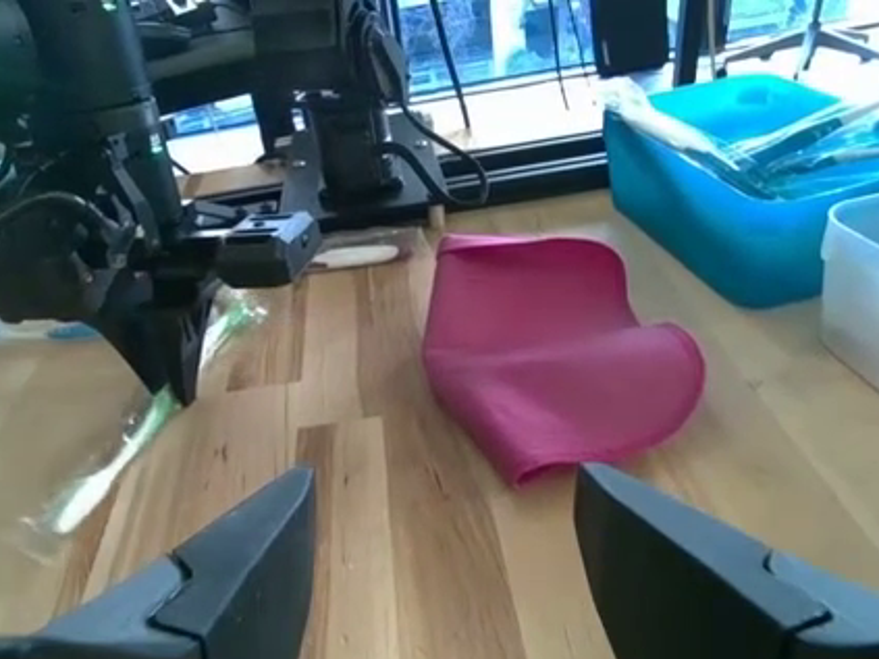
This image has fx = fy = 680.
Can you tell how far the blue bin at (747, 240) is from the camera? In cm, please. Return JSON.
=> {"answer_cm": 34.6}
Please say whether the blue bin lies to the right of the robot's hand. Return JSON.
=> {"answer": true}
